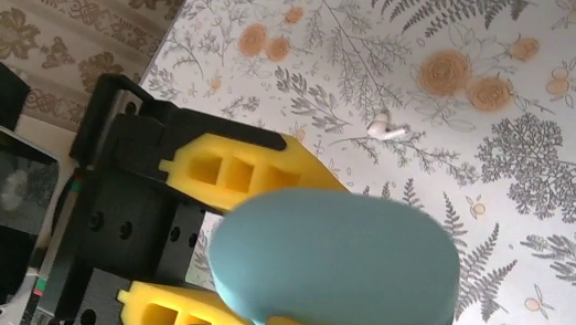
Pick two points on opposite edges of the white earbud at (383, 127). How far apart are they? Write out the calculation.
True size ≈ 2.6 cm
Edges: (373, 119), (396, 138)
Size in the image = √((396 - 373)² + (138 - 119)²) = 30 px
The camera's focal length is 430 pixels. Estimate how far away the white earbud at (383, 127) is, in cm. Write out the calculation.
Depth = focal length × true size / size in the image = 430 × 2.6 / 30 = 37.3 cm
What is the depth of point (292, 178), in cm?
13.5
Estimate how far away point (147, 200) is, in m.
0.163
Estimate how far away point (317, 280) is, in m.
0.105
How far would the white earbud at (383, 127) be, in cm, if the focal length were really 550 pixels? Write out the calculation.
Depth = focal length × true size / size in the image = 550 × 2.6 / 30 = 47.7 cm
